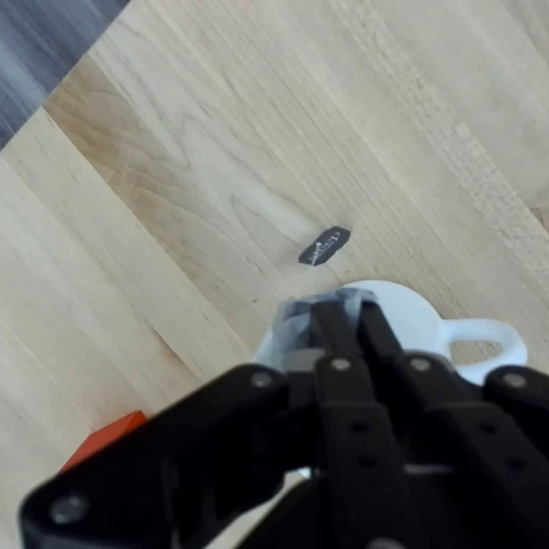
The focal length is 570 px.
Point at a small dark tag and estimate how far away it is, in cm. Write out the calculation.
Pixel: (324, 246)
Endpoints: (306, 264), (343, 228)
Size in pixels = √((343 − 306)² + (264 − 228)²) = 52 px
True size ≈ 2.9 cm
Depth = focal length × true size ÷ size in pixels = 570 × 2.9 ÷ 52 = 31.8 cm
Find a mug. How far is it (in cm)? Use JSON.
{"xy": [406, 308], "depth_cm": 28.4}
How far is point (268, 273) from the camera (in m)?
0.328
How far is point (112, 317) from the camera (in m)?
0.364
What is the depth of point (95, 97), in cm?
31.7
